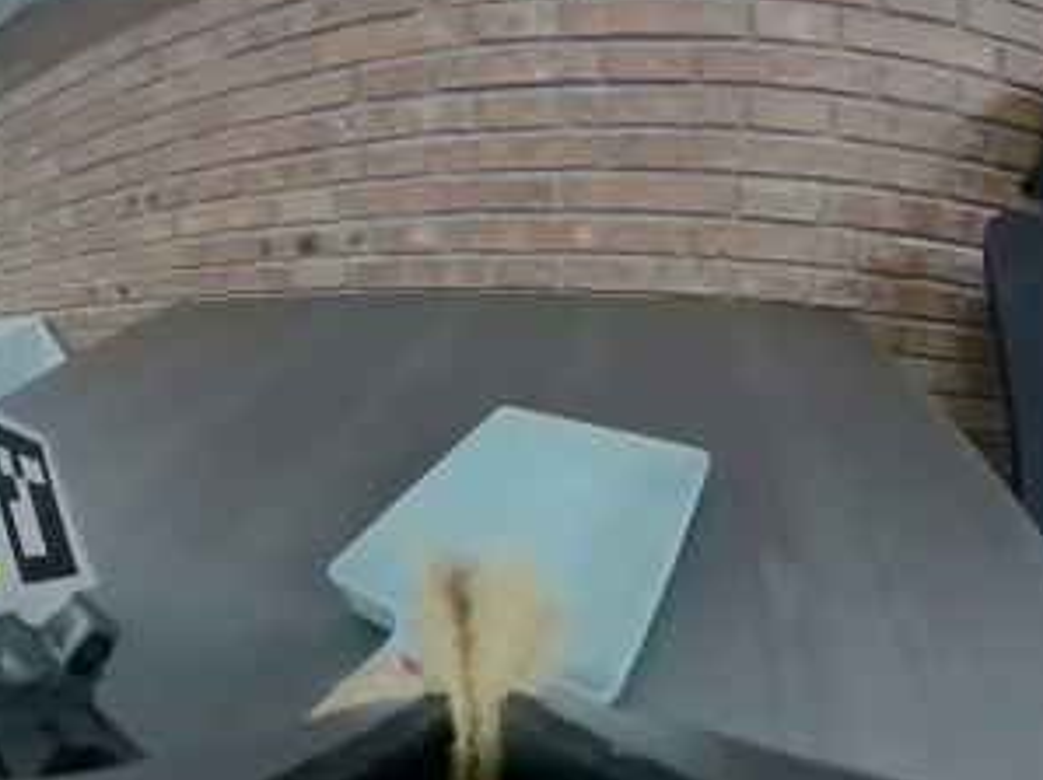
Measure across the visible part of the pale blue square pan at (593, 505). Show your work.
Real size: about 17.2 cm
Edge pixels: (389, 507), (666, 581)
Size in pixels = sqrt((666 - 389)^2 + (581 - 507)^2) = 287 px
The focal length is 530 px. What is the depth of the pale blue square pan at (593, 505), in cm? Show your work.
Depth = focal length * real size / size in pixels = 530 * 17.2 / 287 = 31.8 cm
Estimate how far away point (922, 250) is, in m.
0.589
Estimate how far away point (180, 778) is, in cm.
6.4
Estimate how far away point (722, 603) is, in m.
0.276
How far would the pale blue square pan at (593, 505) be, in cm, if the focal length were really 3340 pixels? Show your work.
Depth = focal length * real size / size in pixels = 3340 * 17.2 / 287 = 200.2 cm
